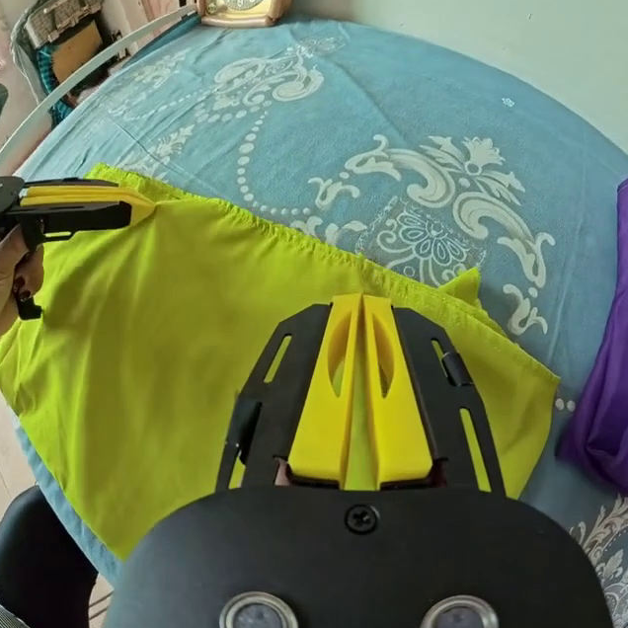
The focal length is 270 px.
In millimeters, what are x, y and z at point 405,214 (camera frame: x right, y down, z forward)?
(104, -117, 297)

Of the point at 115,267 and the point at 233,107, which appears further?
the point at 233,107

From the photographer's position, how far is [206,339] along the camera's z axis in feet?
0.911

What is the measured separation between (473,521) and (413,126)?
0.455 meters

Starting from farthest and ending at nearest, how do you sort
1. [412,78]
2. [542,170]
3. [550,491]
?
[412,78] → [542,170] → [550,491]

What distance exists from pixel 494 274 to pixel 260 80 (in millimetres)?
557

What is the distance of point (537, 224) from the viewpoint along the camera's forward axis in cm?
26.8

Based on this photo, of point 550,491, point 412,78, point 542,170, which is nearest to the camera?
point 550,491

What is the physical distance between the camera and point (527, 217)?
10.73 inches

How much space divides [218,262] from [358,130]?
272 millimetres

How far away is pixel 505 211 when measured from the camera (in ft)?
0.917

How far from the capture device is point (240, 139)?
1.240 ft

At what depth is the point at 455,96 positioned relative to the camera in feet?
1.160

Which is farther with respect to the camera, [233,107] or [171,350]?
[233,107]

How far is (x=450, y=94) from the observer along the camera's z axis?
1.169 ft

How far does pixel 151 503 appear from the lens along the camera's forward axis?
9.02 inches

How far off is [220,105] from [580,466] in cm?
76.5

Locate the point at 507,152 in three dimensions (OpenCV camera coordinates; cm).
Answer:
(28.4, -24.8, 30.5)

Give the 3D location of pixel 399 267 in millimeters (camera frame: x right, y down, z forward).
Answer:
(89, -50, 278)

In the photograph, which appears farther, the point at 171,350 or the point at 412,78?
the point at 412,78

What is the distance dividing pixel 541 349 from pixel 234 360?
0.322 metres

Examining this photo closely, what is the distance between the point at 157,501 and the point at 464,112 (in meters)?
0.681

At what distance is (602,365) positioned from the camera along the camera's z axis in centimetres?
18.4
